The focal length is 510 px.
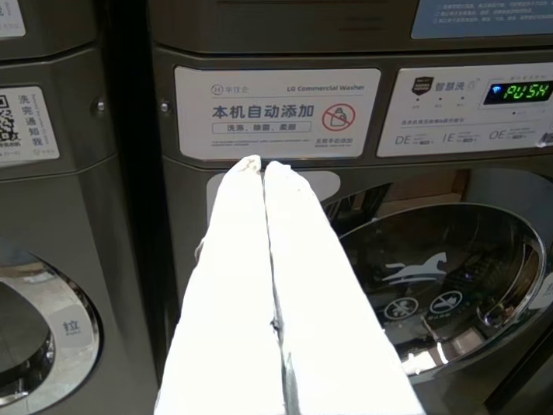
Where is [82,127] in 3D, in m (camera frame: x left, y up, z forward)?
(0.202, 0.084, 0.512)

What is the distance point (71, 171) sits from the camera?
0.538 metres

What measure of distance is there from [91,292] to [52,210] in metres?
0.170

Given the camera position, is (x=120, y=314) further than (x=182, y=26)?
Yes

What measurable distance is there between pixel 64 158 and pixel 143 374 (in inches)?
20.58

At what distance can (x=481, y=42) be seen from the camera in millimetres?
495

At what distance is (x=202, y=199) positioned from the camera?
1.950 feet

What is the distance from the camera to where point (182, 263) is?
70.0cm

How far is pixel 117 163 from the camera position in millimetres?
575

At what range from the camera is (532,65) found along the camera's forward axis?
526 mm

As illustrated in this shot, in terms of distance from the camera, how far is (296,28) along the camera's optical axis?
456 mm

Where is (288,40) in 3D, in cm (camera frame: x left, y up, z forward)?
(-0.9, 15.0, 46.2)

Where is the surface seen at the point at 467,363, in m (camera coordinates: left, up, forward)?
(-0.352, -0.291, 0.996)

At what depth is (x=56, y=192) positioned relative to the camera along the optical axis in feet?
1.816

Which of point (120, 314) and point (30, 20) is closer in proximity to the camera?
point (30, 20)

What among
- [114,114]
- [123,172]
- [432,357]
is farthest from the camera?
[432,357]

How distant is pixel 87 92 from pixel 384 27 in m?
0.289

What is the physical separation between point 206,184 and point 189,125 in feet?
0.262

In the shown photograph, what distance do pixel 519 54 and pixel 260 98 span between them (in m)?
0.249

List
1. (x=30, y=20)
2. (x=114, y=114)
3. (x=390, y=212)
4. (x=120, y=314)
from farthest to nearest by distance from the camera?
(x=120, y=314) > (x=390, y=212) > (x=114, y=114) > (x=30, y=20)

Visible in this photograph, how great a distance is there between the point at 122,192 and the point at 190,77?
7.68 inches

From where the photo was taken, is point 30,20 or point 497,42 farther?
point 497,42

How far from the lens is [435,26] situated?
474 millimetres
